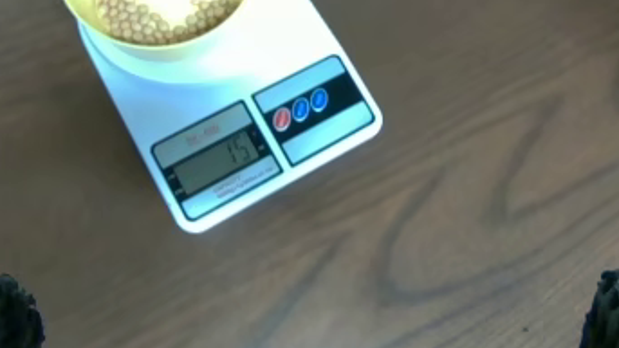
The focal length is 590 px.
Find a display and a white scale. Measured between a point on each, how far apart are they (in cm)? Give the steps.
Display: pixel (230, 155), depth ≈ 37.5 cm
White scale: pixel (242, 118), depth ≈ 38.3 cm
Offset across the image ≈ 2.5 cm
Depth offset = 38.3 - 37.5 = 0.8 cm
Distance = √(offset across the image² + depth offset²) = √(2.5² + 0.8²) = 2.6 cm
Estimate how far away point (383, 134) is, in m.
0.41
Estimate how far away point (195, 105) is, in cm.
38.1
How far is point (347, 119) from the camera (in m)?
0.39
